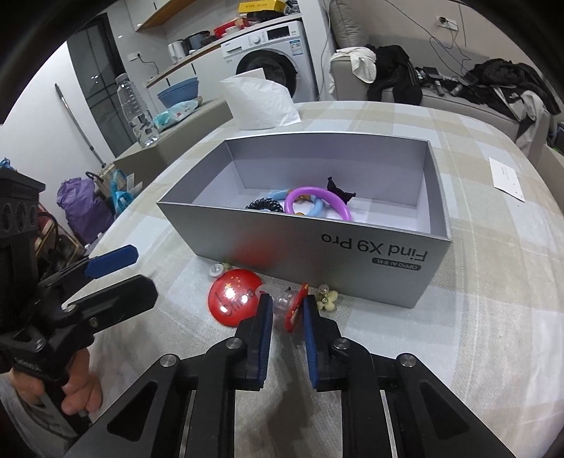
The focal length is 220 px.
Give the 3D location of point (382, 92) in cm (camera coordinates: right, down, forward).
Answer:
(47.3, -77.0, 82.0)

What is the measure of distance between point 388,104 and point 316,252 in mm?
451

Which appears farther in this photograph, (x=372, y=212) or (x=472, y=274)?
(x=372, y=212)

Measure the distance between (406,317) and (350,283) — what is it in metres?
0.043

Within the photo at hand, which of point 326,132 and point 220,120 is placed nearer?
point 326,132

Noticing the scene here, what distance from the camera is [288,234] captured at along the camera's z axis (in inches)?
4.14

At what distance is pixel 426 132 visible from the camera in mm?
255

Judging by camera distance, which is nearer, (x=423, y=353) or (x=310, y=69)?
(x=423, y=353)

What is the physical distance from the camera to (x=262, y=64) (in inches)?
41.83

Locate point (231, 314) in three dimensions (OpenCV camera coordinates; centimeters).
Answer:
(-3.7, 4.5, 13.3)

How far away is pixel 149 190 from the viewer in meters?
0.322

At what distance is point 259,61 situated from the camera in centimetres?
103.4

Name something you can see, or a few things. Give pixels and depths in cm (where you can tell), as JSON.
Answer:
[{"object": "small red-and-clear trinket", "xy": [295, 305]}, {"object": "tabletop", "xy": [475, 317]}, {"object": "grey box", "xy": [353, 254], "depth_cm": 9.6}, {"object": "pale flower-shaped charm", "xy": [325, 299], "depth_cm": 12.6}, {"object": "black coiled hair tie", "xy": [264, 204]}, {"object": "light-blue ring", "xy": [315, 211]}]

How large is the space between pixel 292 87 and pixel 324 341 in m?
1.443

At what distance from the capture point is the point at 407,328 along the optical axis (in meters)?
0.108

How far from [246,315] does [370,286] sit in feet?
0.254

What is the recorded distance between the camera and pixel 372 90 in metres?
0.829

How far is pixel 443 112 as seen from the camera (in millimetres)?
317
